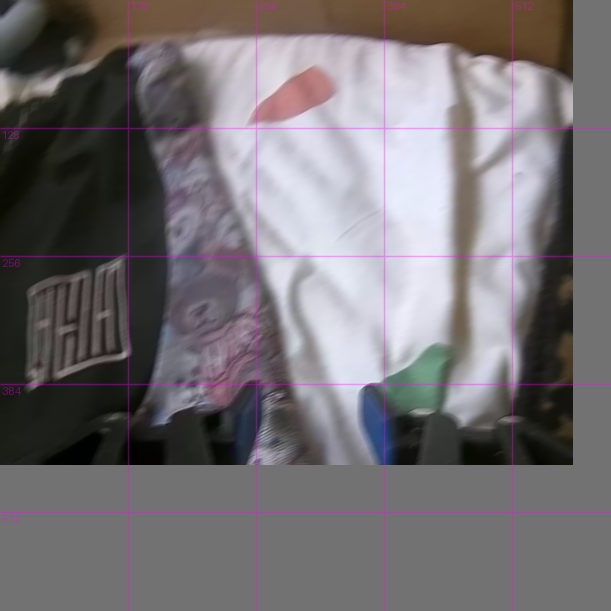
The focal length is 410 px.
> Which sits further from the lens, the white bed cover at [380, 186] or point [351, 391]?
the white bed cover at [380, 186]
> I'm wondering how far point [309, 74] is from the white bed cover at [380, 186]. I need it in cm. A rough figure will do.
roughly 15 centimetres
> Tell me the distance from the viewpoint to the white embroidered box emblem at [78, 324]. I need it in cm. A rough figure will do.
roughly 23 centimetres
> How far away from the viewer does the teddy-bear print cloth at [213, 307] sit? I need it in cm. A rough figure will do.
roughly 22 centimetres
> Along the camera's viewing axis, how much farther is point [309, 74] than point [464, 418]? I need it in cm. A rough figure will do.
roughly 19 centimetres
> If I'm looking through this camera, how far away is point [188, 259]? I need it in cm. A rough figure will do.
roughly 24 centimetres
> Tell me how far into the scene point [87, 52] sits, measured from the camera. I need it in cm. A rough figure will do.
roughly 64 centimetres
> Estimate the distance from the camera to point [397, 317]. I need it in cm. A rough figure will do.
roughly 19 centimetres
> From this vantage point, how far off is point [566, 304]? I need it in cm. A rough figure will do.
roughly 13 centimetres
